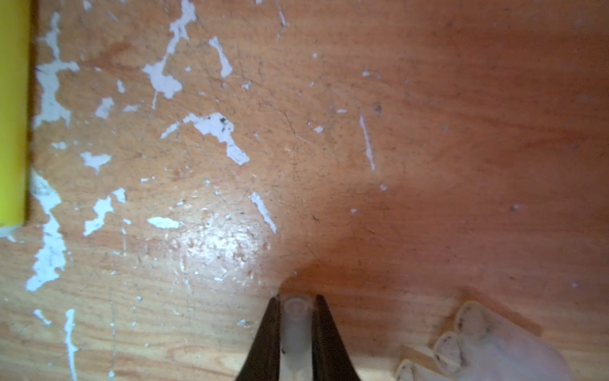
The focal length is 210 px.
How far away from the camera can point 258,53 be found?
0.08 meters

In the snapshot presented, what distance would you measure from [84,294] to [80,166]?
0.06 m

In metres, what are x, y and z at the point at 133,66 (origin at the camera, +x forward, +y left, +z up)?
(0.086, 0.072, 0.049)

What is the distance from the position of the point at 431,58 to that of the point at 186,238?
123 mm

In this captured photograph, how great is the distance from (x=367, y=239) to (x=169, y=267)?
0.301 ft

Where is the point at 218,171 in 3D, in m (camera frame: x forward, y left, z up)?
(0.091, 0.037, 0.008)

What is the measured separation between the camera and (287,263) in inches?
3.79

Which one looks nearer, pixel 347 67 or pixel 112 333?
pixel 347 67

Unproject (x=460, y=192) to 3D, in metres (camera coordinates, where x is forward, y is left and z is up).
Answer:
(0.088, -0.063, -0.001)

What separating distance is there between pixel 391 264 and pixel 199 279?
0.09 m

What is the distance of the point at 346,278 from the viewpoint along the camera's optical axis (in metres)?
0.10

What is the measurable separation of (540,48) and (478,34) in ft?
0.07

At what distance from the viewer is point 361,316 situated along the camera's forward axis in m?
0.10

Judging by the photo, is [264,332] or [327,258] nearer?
[264,332]

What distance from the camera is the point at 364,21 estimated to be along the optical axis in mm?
80

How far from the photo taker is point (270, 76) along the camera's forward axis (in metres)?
0.09

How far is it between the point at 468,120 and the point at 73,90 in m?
0.17

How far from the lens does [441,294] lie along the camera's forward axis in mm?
95

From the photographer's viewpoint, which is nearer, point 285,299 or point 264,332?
point 264,332

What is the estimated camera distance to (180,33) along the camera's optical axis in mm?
84

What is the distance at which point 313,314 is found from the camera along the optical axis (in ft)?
0.28
